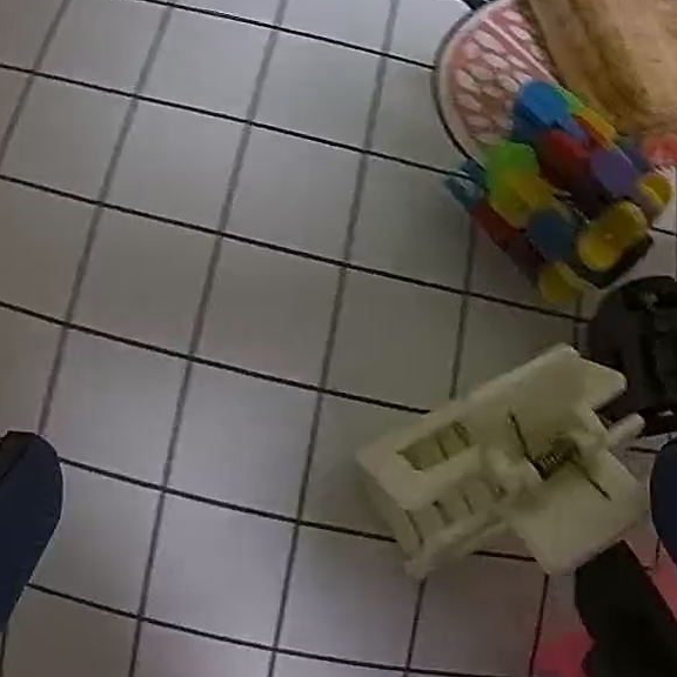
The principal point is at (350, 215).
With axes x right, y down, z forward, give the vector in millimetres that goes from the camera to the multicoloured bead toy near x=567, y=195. (45, -9, 146)
